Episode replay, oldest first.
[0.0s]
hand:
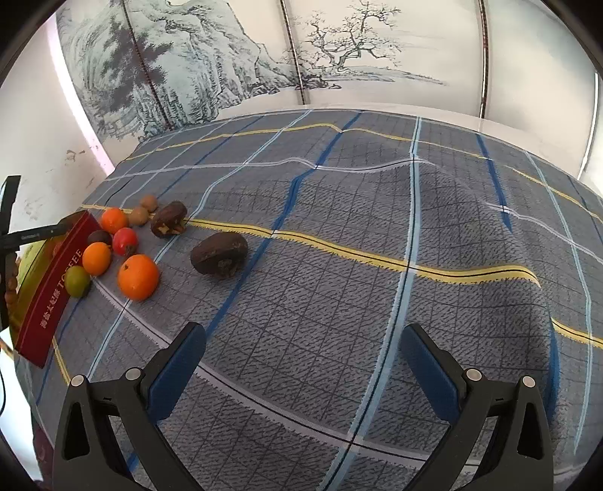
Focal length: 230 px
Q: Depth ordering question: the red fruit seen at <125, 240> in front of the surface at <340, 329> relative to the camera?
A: no
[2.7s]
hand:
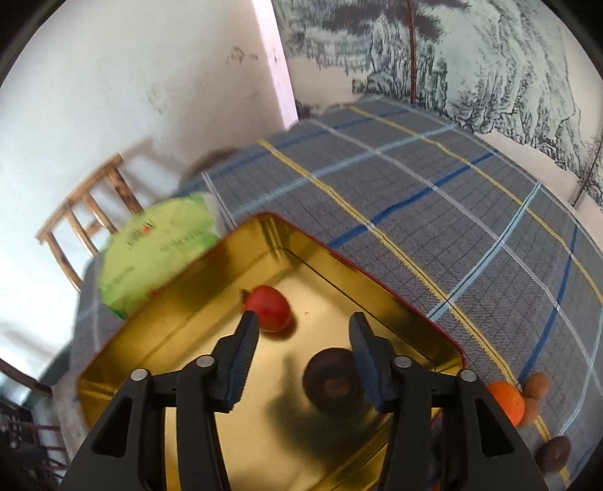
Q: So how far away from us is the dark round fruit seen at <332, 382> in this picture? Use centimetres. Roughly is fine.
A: around 11 centimetres
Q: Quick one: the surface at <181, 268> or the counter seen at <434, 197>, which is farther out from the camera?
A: the counter seen at <434, 197>
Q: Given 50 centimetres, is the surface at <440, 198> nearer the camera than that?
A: yes
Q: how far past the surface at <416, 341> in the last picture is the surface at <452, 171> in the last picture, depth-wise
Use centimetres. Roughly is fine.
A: around 12 centimetres
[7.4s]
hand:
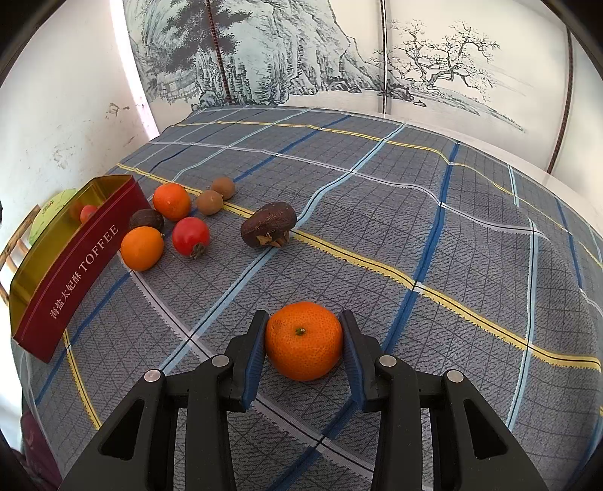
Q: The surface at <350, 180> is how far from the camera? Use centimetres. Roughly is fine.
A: around 22 centimetres
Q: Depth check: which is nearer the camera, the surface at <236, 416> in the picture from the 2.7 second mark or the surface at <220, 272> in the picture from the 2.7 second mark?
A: the surface at <236, 416> in the picture from the 2.7 second mark
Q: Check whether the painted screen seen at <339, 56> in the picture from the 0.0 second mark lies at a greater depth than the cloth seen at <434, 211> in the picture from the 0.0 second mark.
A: yes
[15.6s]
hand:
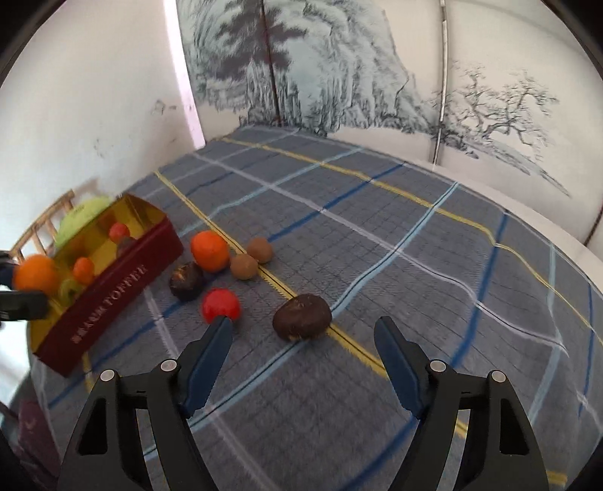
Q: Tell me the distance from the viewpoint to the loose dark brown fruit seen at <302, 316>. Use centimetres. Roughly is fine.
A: around 15 centimetres
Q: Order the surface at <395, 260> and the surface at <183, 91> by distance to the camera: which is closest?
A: the surface at <395, 260>
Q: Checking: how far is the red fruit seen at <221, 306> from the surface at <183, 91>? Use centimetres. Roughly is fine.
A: around 115 centimetres
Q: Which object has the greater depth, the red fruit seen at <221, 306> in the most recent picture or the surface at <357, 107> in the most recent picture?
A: the surface at <357, 107> in the most recent picture
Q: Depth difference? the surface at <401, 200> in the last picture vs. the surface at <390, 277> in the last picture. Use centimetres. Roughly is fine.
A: around 9 centimetres
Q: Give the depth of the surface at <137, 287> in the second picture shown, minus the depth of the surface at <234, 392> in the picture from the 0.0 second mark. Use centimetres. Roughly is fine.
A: 4 centimetres
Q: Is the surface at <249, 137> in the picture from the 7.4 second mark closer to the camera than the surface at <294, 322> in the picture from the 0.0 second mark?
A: no
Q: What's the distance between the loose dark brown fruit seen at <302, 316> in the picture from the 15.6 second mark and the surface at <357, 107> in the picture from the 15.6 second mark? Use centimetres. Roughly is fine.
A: around 58 centimetres
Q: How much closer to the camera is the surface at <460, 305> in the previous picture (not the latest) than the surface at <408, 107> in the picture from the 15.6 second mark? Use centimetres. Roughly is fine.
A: 31 centimetres
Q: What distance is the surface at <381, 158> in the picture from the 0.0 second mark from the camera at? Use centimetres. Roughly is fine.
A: around 22 centimetres
